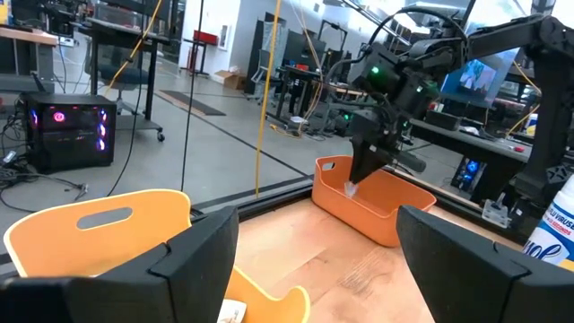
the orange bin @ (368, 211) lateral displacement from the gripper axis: right: 4.4 inches
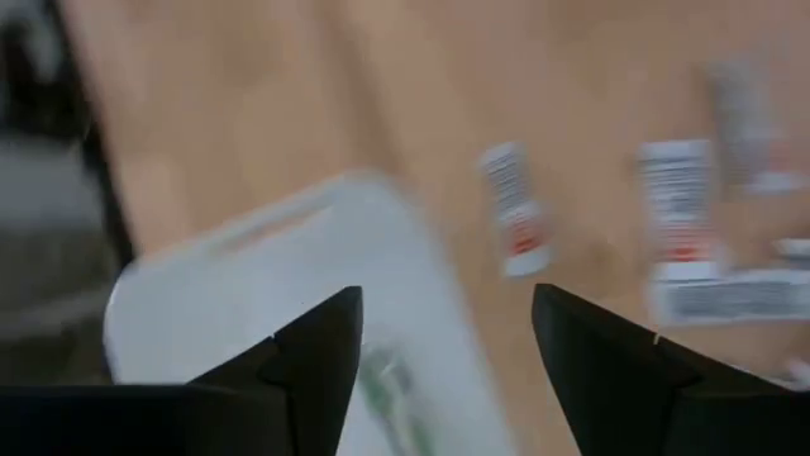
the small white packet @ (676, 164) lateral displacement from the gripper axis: right: 4.3 inches
